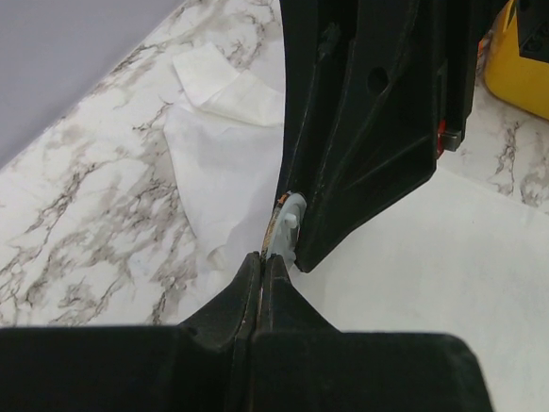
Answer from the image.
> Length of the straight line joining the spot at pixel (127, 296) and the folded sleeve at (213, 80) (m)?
0.288 m
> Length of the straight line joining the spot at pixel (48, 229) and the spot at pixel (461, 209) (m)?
0.472 m
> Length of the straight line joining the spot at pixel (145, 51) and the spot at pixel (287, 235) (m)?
0.449 m
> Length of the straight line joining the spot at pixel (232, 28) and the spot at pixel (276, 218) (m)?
0.467 m
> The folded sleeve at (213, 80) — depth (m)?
0.486 m
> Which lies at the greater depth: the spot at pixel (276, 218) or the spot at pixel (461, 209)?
the spot at pixel (461, 209)
